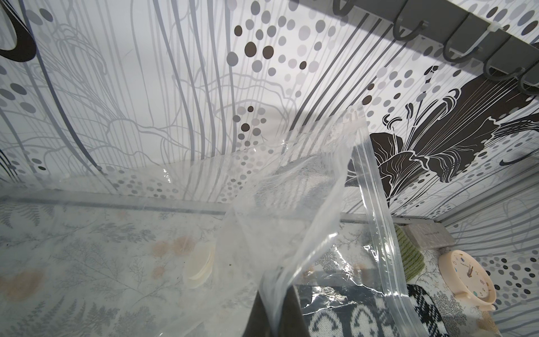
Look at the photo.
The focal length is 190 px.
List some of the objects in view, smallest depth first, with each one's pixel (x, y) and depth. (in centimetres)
1. green sponge: [413, 263]; 45.4 cm
2. gray rectangular box: [426, 236]; 54.3 cm

